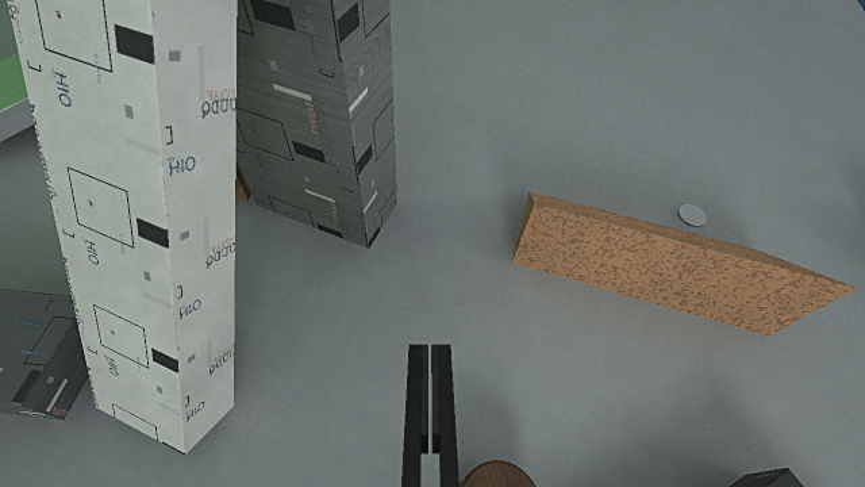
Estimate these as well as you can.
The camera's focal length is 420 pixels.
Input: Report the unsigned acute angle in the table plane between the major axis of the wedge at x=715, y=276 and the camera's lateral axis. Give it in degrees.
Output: About 17 deg
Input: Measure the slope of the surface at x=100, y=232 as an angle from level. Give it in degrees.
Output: About 61 deg
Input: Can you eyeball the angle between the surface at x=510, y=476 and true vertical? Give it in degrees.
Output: About 90 deg
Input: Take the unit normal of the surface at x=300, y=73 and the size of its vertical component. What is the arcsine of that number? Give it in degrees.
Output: About 0 deg
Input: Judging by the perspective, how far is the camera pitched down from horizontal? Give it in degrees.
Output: About 55 deg
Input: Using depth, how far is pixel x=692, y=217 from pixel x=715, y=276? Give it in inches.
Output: About 3.3 in
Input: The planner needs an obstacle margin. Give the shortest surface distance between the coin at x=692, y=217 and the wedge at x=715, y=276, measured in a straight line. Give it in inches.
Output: About 0.2 in
